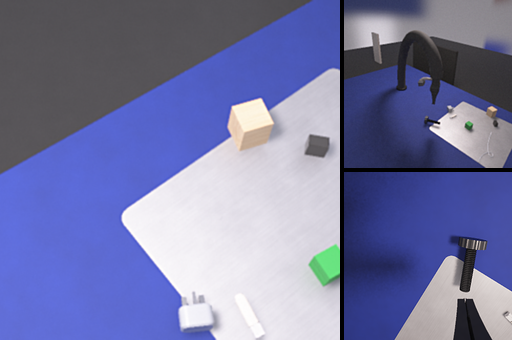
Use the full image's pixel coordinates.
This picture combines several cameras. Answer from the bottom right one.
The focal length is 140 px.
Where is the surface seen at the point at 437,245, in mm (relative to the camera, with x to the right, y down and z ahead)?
(18, -20, 277)

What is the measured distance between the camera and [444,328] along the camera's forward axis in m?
0.31

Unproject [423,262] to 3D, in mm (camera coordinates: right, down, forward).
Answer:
(-8, 13, 291)

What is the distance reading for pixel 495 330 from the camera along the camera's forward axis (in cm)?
28.5

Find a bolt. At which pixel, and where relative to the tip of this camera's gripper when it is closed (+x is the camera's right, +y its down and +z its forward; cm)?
(469, 259), offset (4.0, -3.7, 11.8)

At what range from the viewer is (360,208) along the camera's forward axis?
29.8 cm

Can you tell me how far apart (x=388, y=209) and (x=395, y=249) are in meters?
0.07

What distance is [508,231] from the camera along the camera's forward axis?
0.24 m

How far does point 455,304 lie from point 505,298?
0.10m

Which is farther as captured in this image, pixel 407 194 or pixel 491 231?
pixel 407 194

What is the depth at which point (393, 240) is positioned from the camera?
296 millimetres

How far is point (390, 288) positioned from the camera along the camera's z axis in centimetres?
32.0

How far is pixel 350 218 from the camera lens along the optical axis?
30.8 cm

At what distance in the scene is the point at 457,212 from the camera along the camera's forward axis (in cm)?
25.5

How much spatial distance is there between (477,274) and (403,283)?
151mm

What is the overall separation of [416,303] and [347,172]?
0.920 feet
